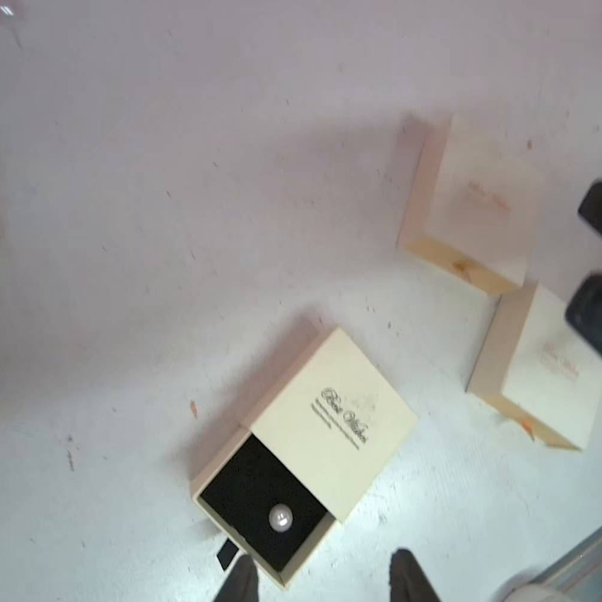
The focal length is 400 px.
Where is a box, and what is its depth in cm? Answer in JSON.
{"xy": [310, 448], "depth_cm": 23.2}
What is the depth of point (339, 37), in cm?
30.0
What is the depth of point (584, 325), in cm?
11.3
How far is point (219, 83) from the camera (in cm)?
26.6
